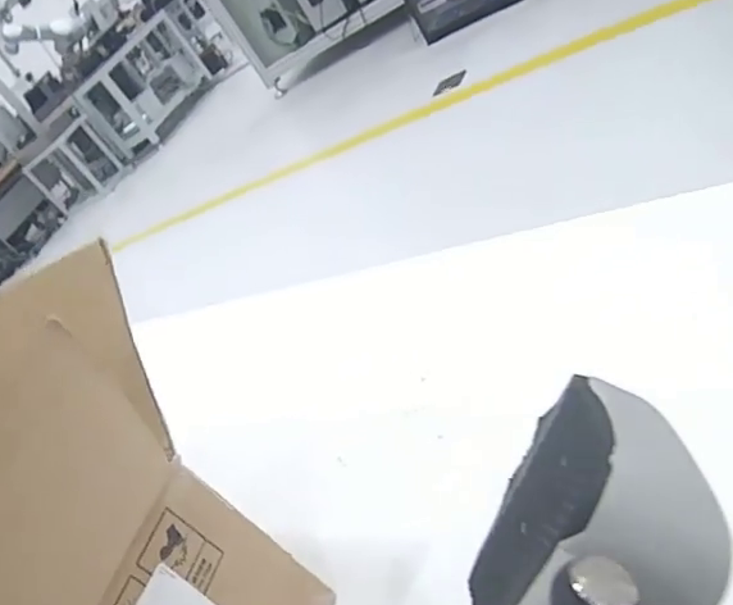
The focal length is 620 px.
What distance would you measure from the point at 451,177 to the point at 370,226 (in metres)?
0.289

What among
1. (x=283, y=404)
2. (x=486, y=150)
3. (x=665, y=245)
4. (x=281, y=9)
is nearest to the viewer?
(x=665, y=245)

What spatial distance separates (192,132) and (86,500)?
4632 millimetres

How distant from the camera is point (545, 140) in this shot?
1.900 meters

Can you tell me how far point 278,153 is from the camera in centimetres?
312.8

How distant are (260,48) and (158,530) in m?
3.761

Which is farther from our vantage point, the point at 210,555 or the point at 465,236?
the point at 465,236

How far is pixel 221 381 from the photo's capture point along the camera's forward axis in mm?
661

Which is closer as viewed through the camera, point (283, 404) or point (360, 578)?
point (360, 578)

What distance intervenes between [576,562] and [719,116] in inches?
68.14

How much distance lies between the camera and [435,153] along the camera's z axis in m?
2.212

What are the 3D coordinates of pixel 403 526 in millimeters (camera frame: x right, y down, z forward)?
(23, 148, 400)

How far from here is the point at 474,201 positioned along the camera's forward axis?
73.57 inches

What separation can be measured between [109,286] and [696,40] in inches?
76.93

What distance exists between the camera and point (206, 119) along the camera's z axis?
178.40 inches

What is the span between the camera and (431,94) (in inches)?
101.17

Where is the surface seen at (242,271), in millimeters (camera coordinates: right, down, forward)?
(-498, -116, 2403)

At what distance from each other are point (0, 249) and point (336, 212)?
3983 millimetres

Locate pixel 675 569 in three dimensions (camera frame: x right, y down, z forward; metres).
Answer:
(0.042, 0.037, 0.088)

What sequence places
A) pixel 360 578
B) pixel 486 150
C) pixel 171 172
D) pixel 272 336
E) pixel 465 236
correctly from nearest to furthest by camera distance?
pixel 360 578 → pixel 272 336 → pixel 465 236 → pixel 486 150 → pixel 171 172

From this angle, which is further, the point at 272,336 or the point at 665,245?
the point at 272,336

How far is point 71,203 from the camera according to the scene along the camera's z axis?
5138mm

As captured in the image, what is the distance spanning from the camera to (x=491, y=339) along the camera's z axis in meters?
0.489
